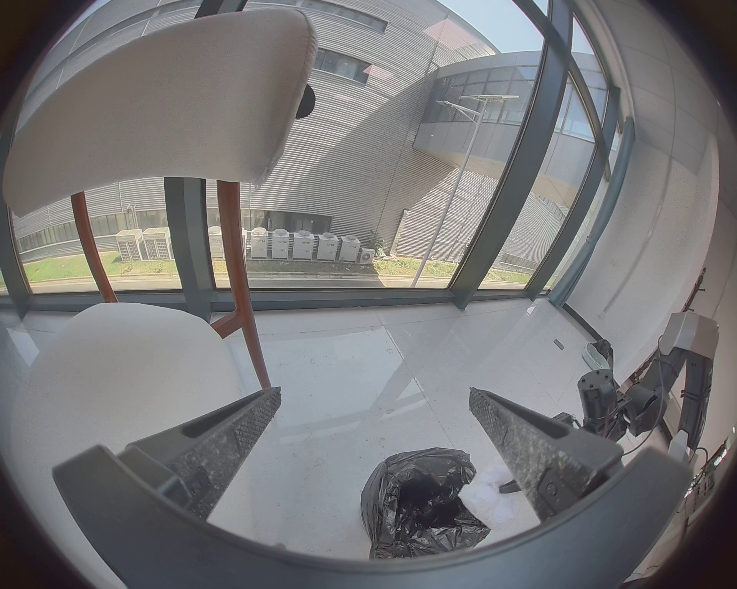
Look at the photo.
Operator: Report the point-to-point distance between the spot at (229, 170) and the spot at (434, 215). (Unit: cm) Format: JSON
Robot: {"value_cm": 100.7}
Operator: Quick one: depth of the spot at (445, 401), in cm? Format: JSON
Robot: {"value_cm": 73.4}
Operator: Which one's nearer, the spot at (448, 348) or the spot at (229, 170)? Format: JSON
Robot: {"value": "spot at (229, 170)"}
